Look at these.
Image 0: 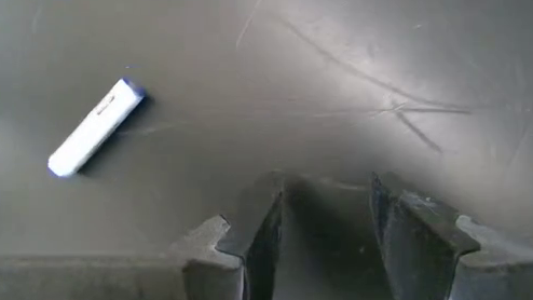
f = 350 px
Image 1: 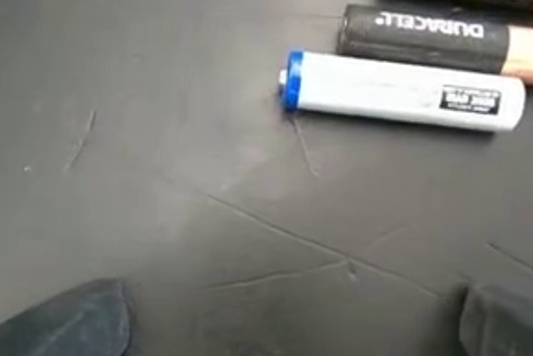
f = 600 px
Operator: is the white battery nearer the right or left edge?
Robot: Right
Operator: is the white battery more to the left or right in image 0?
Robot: Left
